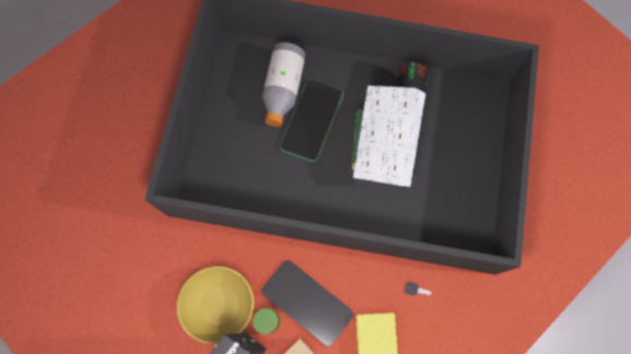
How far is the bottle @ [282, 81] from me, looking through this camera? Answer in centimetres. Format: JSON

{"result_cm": 91.9}

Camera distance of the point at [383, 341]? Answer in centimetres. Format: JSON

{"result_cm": 81.8}

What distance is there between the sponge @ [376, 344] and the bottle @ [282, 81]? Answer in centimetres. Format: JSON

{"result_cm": 49.2}

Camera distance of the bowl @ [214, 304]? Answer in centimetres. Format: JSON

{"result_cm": 86.4}

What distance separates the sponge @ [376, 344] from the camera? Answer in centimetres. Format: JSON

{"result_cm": 81.7}

